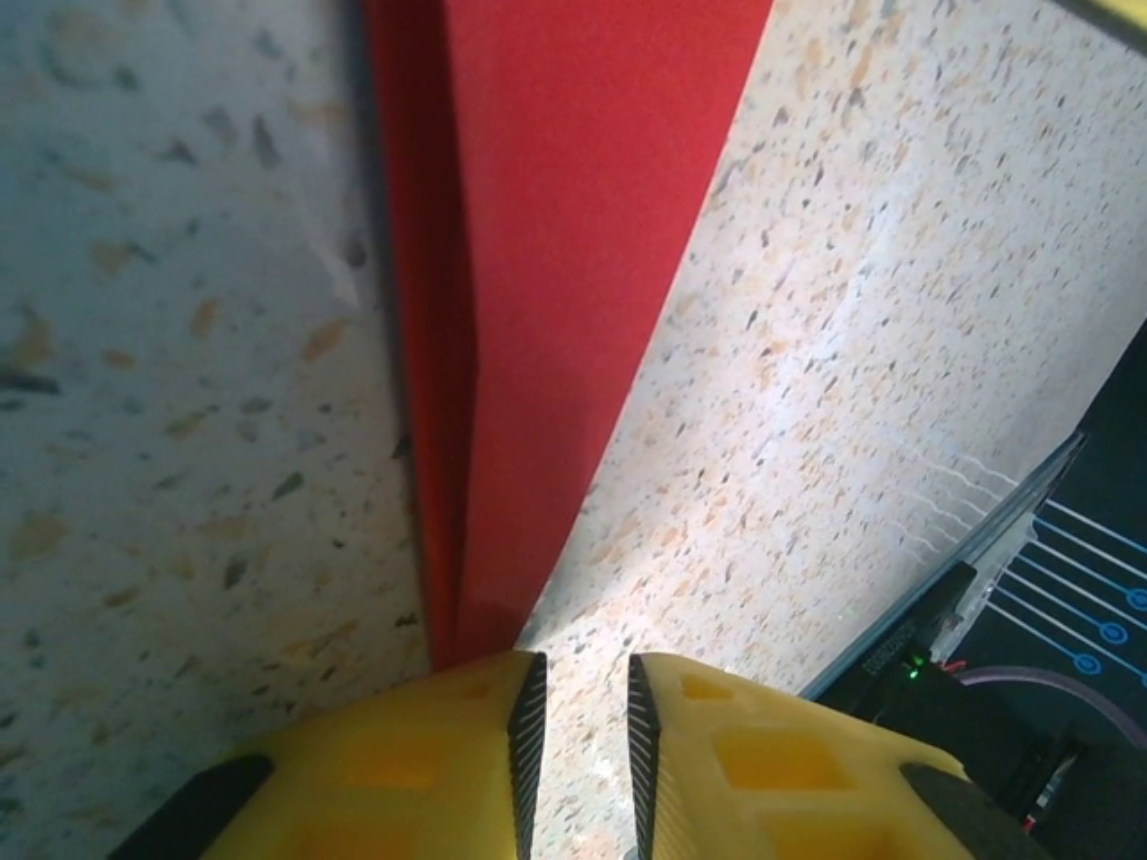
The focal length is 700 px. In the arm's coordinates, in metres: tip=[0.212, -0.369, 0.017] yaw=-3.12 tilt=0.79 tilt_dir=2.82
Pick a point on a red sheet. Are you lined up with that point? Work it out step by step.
Red sheet: at (556, 129)
Where the gripper would land, going straight down: (545, 648)
Gap right in the picture ≈ 0.003 m
Gap up in the picture ≈ 0.069 m
Picture right, in the arm's axes = (cos(yaw), sin(yaw)) = (cos(-3.12), sin(-3.12)) = (-1.000, -0.022)
Picture up, in the arm's axes = (-sin(yaw), cos(yaw)) = (0.022, -1.000)
Move = gap right × picture right + gap up × picture up = 0.003 × (-1.000, -0.022) + 0.069 × (0.022, -1.000) = (-0.001, -0.069) m
Goal = tip + move = (0.212, -0.369) + (-0.001, -0.069) = (0.211, -0.438) m
Distance to move = √((-0.001)² + (-0.069)²) = 0.069 m
Lined up (within 0.02 m)? 0.069 ≥ 0.02, so no
